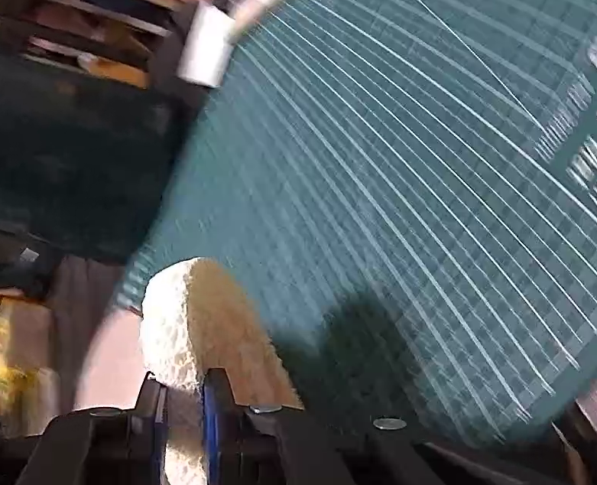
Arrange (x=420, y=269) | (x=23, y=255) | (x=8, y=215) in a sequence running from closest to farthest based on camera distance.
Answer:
1. (x=420, y=269)
2. (x=8, y=215)
3. (x=23, y=255)

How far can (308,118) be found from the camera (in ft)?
0.878

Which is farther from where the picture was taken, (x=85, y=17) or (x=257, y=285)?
(x=85, y=17)

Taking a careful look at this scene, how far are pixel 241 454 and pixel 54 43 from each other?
6.647ft

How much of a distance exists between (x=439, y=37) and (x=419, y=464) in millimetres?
168

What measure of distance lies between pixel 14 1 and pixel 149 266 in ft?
5.639

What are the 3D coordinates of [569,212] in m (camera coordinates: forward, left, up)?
(0.145, -0.076, 0.008)

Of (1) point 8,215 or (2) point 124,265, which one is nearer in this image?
(1) point 8,215

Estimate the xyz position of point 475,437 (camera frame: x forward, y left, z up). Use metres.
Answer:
(0.155, -0.054, -0.056)

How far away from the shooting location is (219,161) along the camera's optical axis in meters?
0.342

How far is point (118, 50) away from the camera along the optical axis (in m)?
1.883

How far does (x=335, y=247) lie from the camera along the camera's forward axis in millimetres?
231

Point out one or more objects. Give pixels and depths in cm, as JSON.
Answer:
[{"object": "sponge", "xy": [205, 323], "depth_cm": 13.3}]

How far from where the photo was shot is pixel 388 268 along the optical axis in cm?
20.3

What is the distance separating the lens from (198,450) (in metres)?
0.117

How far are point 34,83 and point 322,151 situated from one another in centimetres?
23.5

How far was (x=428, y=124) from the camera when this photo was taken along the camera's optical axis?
0.652ft

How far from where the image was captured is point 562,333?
140mm
